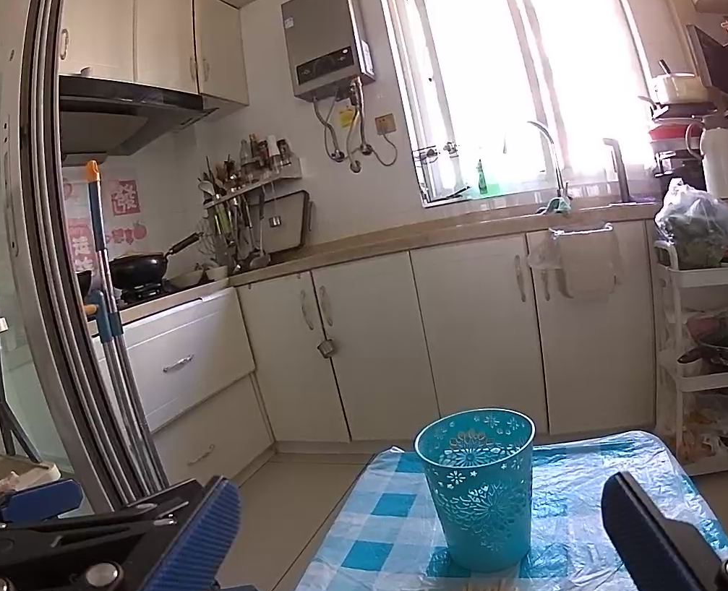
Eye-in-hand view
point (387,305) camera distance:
146.9 centimetres
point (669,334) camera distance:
102.4 centimetres
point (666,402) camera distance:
101.1 centimetres
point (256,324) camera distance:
169.1 centimetres
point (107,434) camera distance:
49.6 centimetres
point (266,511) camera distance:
138.8 centimetres
